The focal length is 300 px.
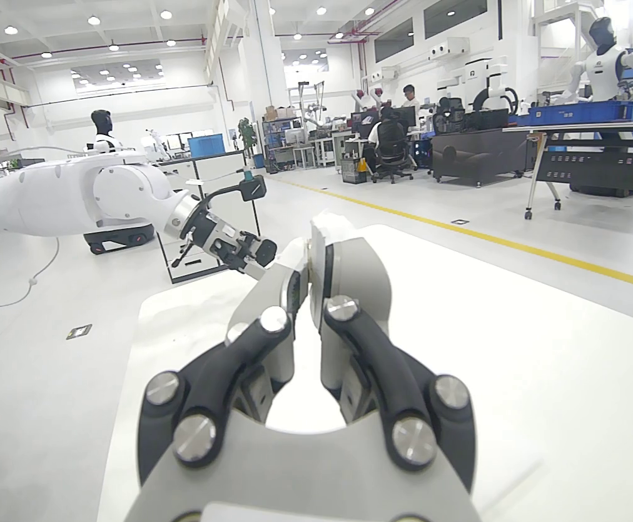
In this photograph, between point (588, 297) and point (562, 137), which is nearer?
point (588, 297)

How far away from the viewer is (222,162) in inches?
87.91

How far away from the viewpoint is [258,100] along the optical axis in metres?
5.009

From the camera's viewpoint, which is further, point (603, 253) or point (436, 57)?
point (436, 57)

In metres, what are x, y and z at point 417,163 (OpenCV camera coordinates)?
(1.946, -1.856, 5.673)

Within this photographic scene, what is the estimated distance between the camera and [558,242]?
7.008 ft

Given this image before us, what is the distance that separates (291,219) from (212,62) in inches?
196.67

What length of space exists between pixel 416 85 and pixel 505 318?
7465 millimetres

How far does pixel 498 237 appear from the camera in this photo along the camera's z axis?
2.379 metres

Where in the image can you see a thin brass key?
(304, 252)

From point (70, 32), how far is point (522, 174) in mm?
8581

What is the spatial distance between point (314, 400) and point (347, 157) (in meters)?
5.773

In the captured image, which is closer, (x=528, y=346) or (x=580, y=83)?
(x=528, y=346)

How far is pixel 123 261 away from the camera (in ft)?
10.038

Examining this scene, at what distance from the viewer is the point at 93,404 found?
1.356 metres

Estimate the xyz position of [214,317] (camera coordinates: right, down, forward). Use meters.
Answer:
(-0.176, 0.099, 0.513)

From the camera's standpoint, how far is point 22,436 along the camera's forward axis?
1168mm

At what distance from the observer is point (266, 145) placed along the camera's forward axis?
20.675 ft
